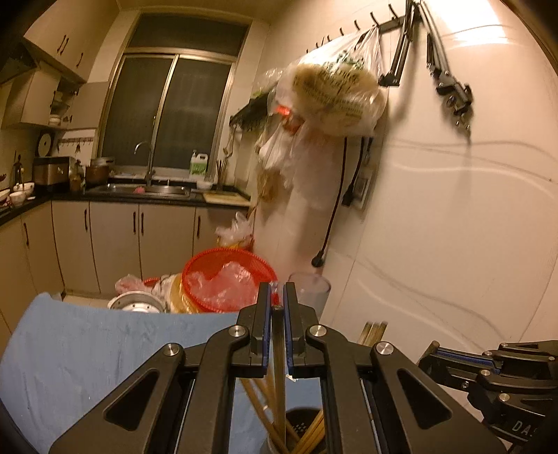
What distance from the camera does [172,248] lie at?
1245 millimetres

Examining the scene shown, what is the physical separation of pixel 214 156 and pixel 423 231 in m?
1.708

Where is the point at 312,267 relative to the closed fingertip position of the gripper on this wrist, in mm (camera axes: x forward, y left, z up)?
(564, -114, -78)

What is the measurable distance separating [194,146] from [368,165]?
162.0 centimetres

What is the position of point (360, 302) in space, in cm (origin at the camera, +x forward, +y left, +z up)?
(49.0, -20.7, -17.4)

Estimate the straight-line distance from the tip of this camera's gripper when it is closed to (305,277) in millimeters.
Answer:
275

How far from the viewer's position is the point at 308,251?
2.377 feet

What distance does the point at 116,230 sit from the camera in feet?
3.469

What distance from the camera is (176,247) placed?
4.111ft

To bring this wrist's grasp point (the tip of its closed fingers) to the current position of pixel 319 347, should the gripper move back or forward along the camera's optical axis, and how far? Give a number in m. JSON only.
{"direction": "back", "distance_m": 0.056}

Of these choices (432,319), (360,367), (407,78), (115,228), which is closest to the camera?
(360,367)

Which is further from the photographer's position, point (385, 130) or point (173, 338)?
point (385, 130)

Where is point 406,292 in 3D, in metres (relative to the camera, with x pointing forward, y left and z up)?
(0.373, -0.266, -0.122)

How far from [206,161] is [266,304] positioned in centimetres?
180.3

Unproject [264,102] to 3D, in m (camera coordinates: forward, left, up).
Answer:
(0.982, 0.071, 0.687)

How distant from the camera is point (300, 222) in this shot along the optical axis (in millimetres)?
777

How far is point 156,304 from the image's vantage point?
0.667 metres

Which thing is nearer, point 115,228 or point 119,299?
point 119,299

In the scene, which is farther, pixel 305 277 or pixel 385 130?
pixel 385 130

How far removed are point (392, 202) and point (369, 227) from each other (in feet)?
0.292

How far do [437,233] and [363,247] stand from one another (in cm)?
20.3

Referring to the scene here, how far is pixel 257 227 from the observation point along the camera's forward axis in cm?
120.0

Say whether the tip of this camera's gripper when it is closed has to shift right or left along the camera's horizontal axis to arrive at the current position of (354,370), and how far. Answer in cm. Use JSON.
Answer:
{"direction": "right", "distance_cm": 2.6}

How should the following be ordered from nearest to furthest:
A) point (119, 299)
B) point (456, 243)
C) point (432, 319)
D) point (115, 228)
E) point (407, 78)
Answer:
point (456, 243) < point (432, 319) < point (407, 78) < point (119, 299) < point (115, 228)

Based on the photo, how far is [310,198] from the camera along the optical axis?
0.573 meters

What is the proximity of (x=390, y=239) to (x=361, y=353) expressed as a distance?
416 millimetres

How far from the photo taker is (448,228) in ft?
0.976
